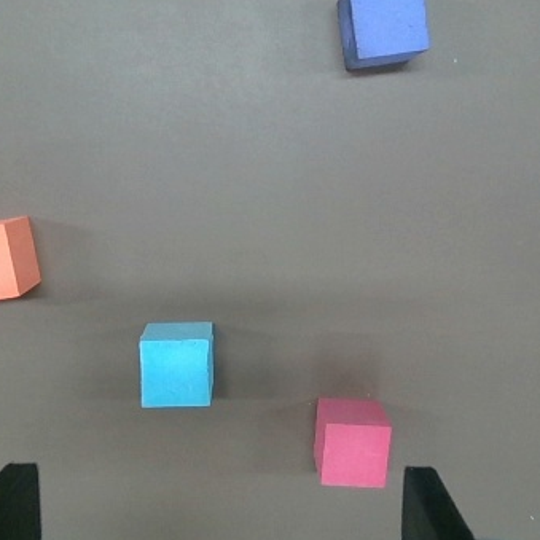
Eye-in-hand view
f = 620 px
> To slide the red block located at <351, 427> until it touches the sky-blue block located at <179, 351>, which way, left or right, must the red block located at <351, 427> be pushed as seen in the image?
Left
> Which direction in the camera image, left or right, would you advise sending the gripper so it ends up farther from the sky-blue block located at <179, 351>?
Right
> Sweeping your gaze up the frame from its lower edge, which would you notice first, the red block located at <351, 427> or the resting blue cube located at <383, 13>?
The red block
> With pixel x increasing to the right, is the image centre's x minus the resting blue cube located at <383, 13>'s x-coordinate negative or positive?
Negative
